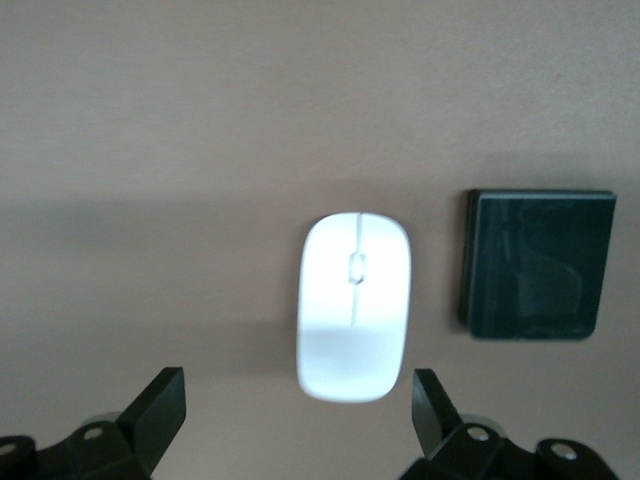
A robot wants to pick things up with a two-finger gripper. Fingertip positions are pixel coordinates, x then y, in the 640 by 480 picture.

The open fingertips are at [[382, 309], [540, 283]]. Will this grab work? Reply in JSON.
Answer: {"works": false, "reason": "finger_hits_object"}

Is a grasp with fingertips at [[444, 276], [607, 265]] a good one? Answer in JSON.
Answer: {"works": true}

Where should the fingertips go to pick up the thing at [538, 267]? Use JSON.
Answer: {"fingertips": [[445, 262], [608, 262]]}

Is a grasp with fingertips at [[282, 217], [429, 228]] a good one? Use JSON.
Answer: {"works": false, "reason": "off_balance"}

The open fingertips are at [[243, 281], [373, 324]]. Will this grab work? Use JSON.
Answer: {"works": false, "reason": "finger_hits_object"}

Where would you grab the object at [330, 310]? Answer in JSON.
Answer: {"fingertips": [[281, 304], [421, 310]]}

